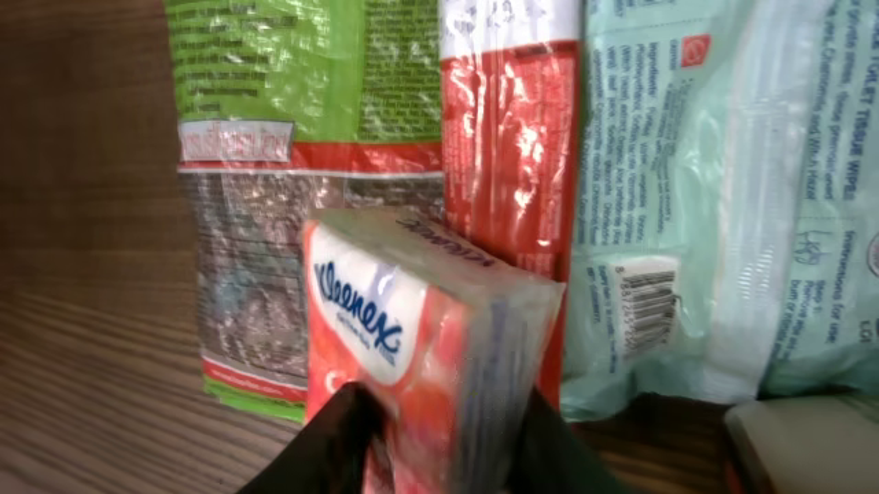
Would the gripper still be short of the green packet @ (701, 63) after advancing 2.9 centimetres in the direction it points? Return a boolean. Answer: False
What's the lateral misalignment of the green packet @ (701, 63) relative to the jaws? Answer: Right by 5.0 centimetres
